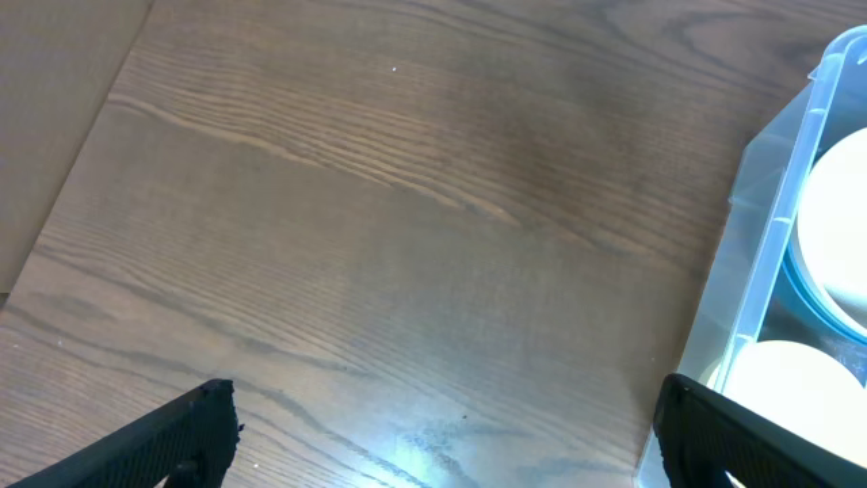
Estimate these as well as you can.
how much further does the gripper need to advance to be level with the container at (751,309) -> 0.150 m
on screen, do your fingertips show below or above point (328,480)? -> Above
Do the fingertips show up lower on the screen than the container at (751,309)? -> Yes
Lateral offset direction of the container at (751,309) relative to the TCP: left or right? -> Right
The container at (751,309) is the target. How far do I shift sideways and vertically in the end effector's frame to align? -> Right 0.192 m, down 0.080 m
